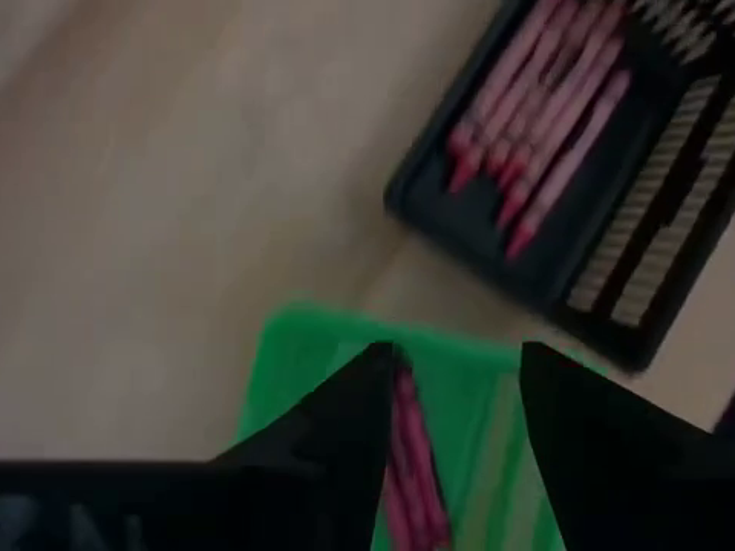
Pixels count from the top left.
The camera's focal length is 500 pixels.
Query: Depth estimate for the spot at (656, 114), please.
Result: roughly 21.3cm
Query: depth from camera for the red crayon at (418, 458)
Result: roughly 19.9cm
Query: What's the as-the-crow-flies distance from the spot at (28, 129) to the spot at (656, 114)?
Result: roughly 24.6cm
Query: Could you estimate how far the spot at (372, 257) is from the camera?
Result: roughly 19.8cm
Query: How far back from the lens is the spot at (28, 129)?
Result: roughly 17.2cm
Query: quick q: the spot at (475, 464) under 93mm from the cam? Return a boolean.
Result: false
